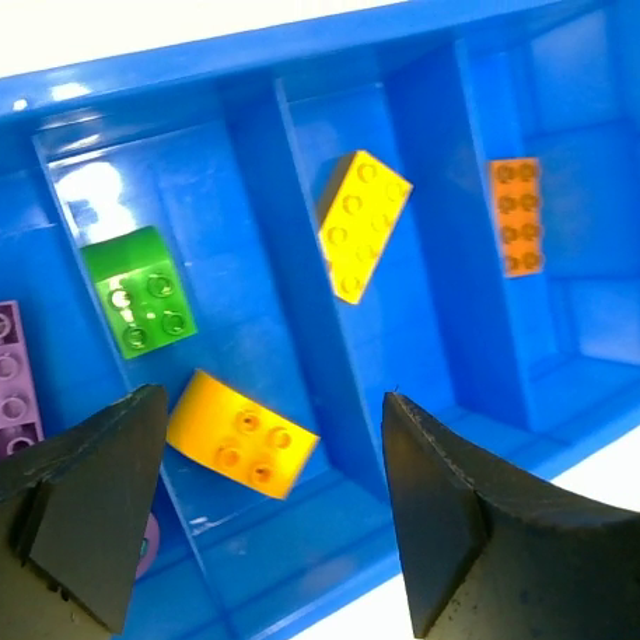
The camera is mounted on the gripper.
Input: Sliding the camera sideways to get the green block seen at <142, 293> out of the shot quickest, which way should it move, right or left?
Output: right
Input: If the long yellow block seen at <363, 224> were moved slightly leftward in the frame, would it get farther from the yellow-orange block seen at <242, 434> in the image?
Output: no
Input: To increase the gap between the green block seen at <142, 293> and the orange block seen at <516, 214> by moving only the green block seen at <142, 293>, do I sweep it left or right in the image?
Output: left
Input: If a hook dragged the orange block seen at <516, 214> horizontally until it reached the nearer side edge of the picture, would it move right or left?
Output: right
